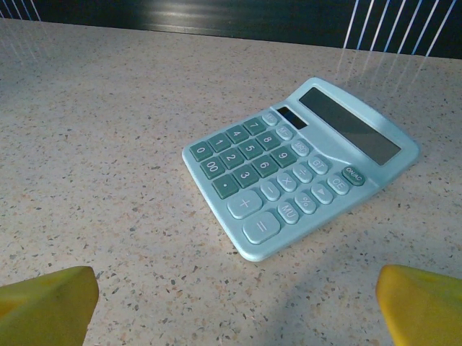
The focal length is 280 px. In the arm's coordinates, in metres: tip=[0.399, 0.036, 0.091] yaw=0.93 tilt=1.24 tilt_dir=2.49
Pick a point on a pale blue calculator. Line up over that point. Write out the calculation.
Pale blue calculator: pixel (299, 166)
Spot straight below the gripper: (233, 345)
Error right in the image ≈ 0.049 m
Error up in the image ≈ 0.111 m
Image right, in the arm's axes = (cos(yaw), sin(yaw)) = (cos(0.93), sin(0.93)) = (0.598, 0.802)
Image up, in the arm's axes = (-sin(yaw), cos(yaw)) = (-0.802, 0.598)
Move = error right × image right + error up × image up = 0.049 × (0.598, 0.802) + 0.111 × (-0.802, 0.598) = (-0.060, 0.106) m
Target = tip + move = (0.399, 0.036) + (-0.060, 0.106) = (0.339, 0.142) m
Distance to move = √((-0.060)² + 0.106²) = 0.122 m
Lined up to begin with (within 0.02 m)? 0.122 ≥ 0.02, so no
